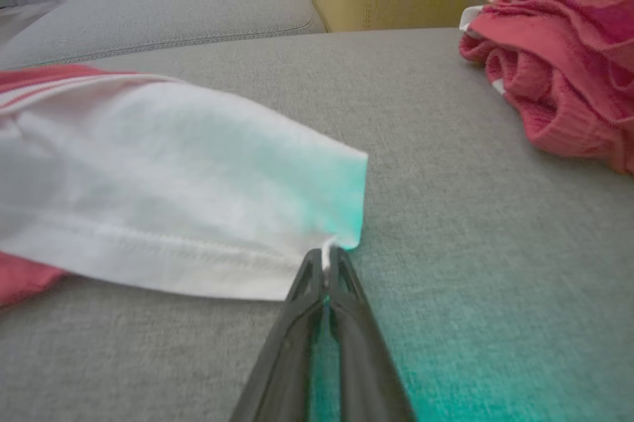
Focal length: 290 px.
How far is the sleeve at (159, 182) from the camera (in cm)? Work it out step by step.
True size ≈ 7.6 cm
Edges: (143, 287), (176, 79)
Size in the image = √((176 − 143)² + (287 − 79)²) = 211 px
Depth = focal length × true size ÷ size in the image = 290 × 7.6 ÷ 211 = 10.4 cm
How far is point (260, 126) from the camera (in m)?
0.099
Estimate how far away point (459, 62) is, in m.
0.203
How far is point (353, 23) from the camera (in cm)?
42.2
